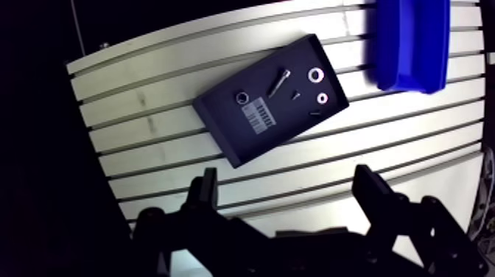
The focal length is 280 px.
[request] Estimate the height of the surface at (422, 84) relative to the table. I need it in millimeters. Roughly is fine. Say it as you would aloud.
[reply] twenty-five millimetres
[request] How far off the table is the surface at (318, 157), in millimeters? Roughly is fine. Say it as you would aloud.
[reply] zero millimetres
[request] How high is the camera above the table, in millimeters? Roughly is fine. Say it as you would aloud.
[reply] four hundred thirty-six millimetres
